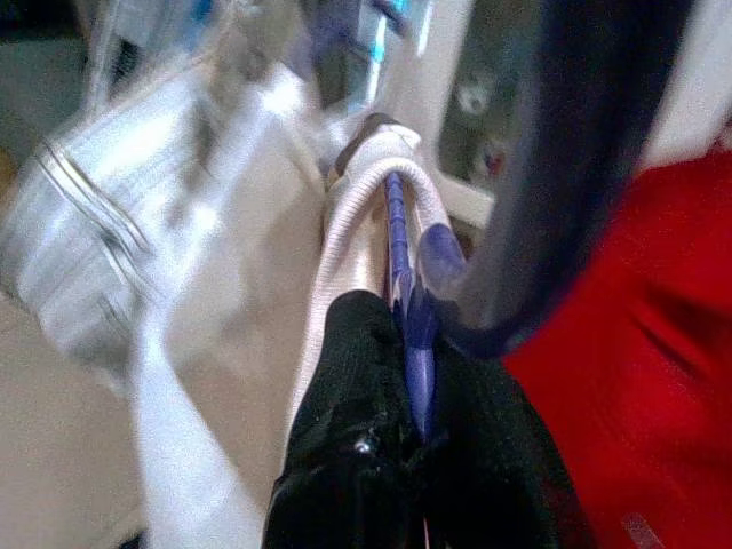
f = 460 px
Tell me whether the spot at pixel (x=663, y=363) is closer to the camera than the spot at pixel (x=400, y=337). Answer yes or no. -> no
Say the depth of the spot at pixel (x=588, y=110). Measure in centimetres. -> 4.4 cm
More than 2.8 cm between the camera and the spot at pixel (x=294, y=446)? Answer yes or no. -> yes
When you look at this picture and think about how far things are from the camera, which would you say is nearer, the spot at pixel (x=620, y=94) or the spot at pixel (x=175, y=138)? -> the spot at pixel (x=620, y=94)
